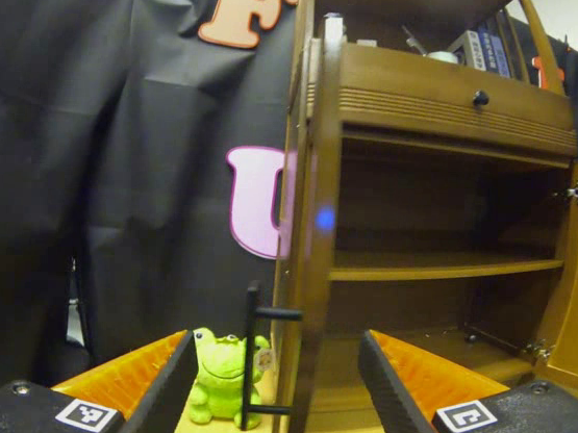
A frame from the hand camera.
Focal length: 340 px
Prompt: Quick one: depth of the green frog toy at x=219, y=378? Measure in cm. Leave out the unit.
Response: 51.2

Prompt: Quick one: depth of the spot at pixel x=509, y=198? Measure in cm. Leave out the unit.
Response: 70.4

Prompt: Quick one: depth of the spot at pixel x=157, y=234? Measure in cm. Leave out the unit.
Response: 71.1

